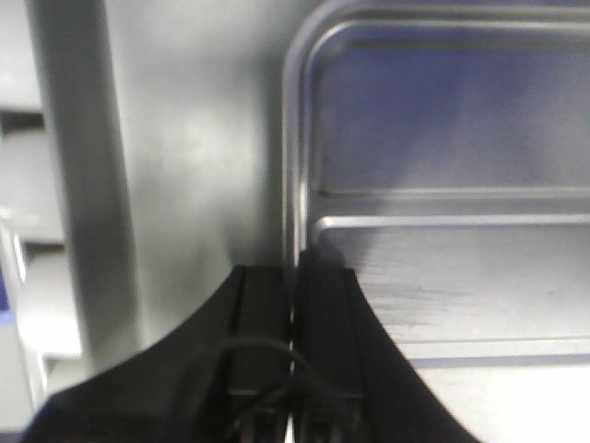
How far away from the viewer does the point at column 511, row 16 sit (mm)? ~104 mm.
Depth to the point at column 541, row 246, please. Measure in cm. ~12.5 cm.
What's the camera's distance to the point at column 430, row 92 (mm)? ~111 mm.
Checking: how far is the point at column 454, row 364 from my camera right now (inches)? ~5.5 in.
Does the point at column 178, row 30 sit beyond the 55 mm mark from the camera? Yes.
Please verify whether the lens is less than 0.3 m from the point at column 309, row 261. Yes.
